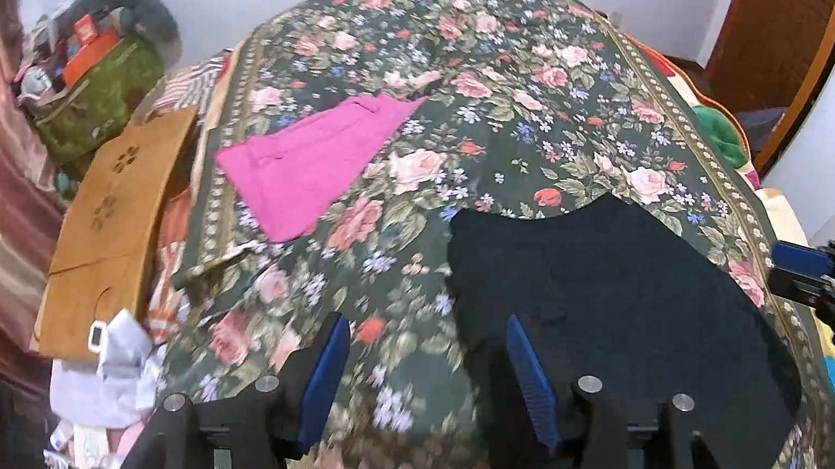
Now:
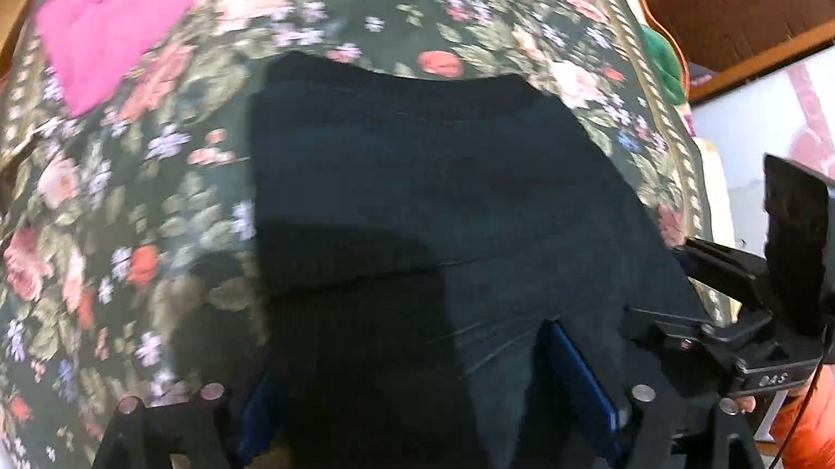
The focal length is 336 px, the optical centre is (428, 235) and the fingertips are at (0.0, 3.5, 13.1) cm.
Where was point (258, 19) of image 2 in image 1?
[425, 183]
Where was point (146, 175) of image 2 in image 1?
[368, 281]
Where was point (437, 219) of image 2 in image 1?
[572, 295]
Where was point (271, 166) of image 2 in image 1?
[467, 274]
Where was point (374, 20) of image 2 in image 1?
[498, 175]
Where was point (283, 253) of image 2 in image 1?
[476, 319]
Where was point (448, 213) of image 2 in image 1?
[579, 291]
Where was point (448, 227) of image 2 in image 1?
[580, 300]
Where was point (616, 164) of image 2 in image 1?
[687, 239]
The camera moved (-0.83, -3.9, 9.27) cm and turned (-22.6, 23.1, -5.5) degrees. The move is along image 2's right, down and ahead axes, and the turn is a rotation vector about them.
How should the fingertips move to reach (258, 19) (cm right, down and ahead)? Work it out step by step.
Match in image 1: (425, 183)
Lens distortion: too large to triangulate
Depth ≈ 14.2 cm
Right of the camera ≈ -9.6 cm
Down from the camera ≈ -12.1 cm
Offset = (right, down, depth) − fingertips = (-9.6, -12.1, 14.2) − (0.0, 3.5, 13.1) = (-9.6, -15.6, 1.1) cm
If I closed now, would that point be between the fingertips? no
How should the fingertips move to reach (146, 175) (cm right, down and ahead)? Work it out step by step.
Match in image 1: (368, 281)
Lens distortion: too large to triangulate
Depth ≈ 11.2 cm
Right of the camera ≈ -13.0 cm
Down from the camera ≈ -2.8 cm
Offset = (right, down, depth) − fingertips = (-13.0, -2.8, 11.2) − (0.0, 3.5, 13.1) = (-13.0, -6.3, -1.9) cm
If I closed now, would that point be between the fingertips? no
